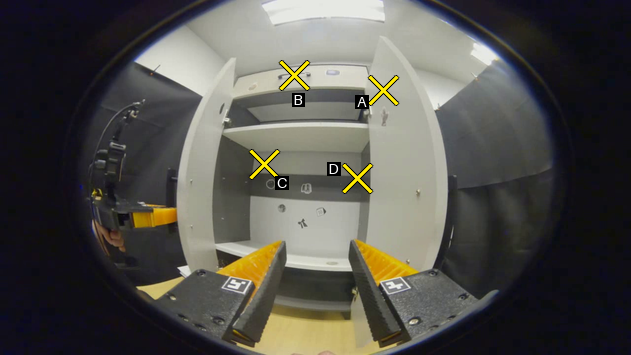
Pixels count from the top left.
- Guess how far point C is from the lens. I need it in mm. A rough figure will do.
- approx. 739 millimeters
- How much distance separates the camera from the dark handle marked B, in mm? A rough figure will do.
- approx. 434 millimeters
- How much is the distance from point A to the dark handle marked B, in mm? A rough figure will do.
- approx. 357 millimeters
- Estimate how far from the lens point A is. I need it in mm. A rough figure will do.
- approx. 245 millimeters
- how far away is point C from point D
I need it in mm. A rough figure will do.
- approx. 449 millimeters
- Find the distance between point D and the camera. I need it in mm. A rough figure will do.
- approx. 690 millimeters
